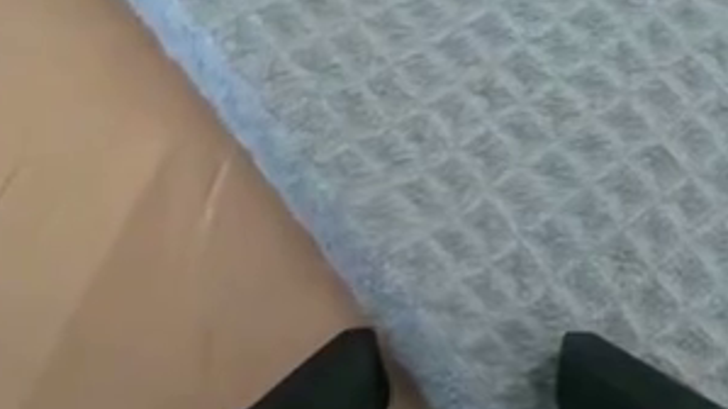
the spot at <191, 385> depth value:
10 cm
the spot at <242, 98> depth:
11 cm
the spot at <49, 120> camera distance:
11 cm
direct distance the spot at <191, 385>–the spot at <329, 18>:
5 cm
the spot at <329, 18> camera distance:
12 cm
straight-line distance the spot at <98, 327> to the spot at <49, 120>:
3 cm
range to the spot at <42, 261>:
10 cm
